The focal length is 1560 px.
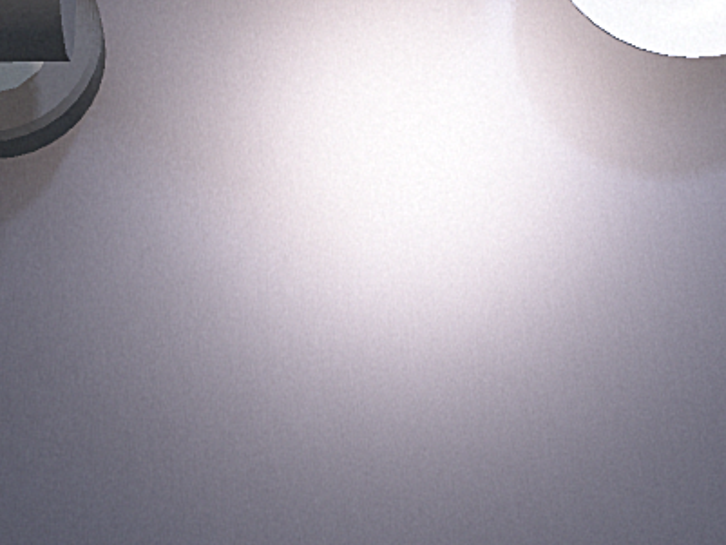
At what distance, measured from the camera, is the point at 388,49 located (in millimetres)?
857

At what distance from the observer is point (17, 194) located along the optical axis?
2.685ft

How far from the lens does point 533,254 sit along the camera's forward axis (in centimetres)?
83.4

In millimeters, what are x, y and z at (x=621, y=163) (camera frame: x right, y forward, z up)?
(138, 851, 58)

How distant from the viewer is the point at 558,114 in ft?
2.806

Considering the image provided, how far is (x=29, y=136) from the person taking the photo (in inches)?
31.48

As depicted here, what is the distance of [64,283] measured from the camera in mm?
808

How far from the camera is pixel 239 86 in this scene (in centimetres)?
84.4

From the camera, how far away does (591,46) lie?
86.7 cm

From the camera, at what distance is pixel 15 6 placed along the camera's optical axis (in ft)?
2.287
